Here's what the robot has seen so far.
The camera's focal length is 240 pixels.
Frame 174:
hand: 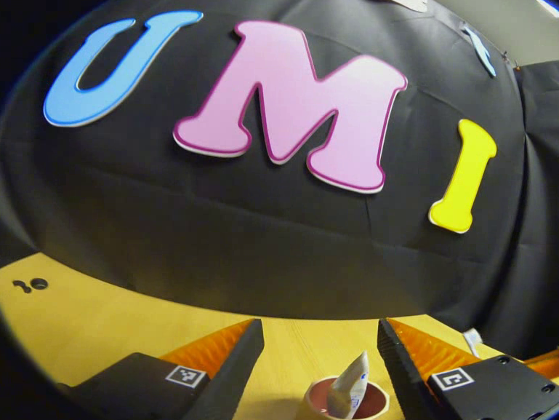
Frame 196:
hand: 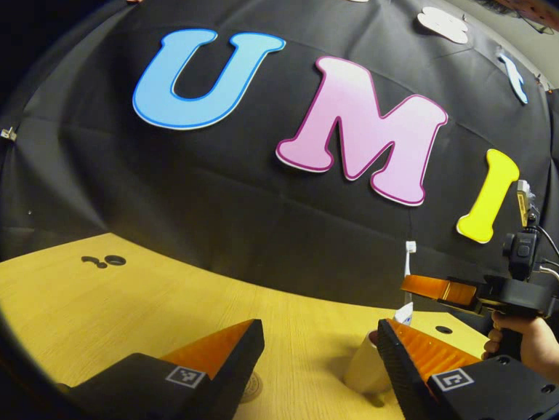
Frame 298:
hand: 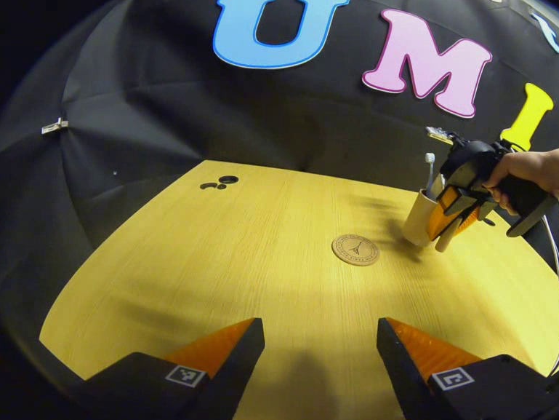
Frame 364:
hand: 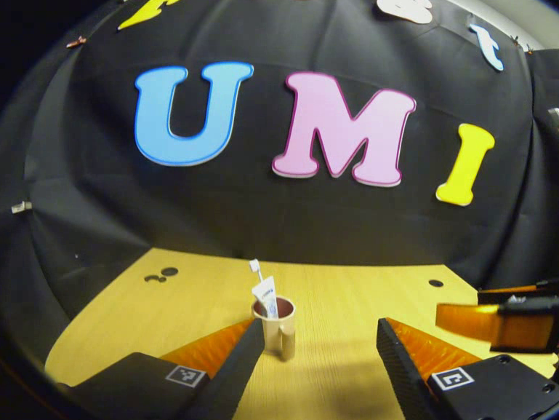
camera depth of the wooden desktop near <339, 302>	52.2 cm
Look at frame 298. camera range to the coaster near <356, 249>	38.9 cm
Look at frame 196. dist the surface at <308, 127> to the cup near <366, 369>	48.0 cm
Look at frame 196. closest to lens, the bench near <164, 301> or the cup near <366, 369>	the cup
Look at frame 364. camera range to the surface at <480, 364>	4.8 cm
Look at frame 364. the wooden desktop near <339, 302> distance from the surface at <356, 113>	54.9 cm
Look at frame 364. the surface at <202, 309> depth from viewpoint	46.6 cm
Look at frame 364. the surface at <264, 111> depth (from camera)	53.1 cm
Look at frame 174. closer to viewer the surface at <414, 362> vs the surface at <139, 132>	the surface at <414, 362>
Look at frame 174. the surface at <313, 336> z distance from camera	38.1 cm
